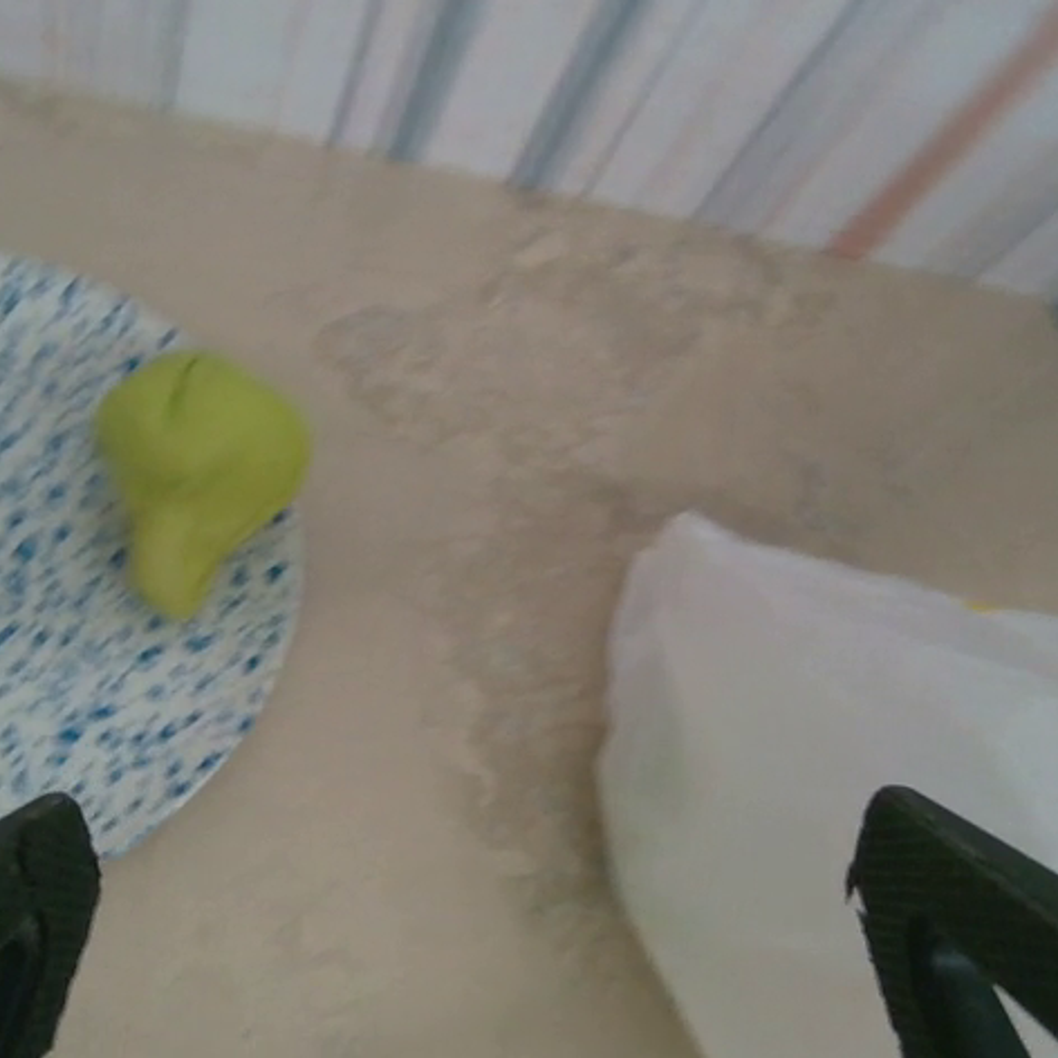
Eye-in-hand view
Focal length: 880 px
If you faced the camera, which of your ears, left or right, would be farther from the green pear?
left
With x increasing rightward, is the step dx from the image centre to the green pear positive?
no
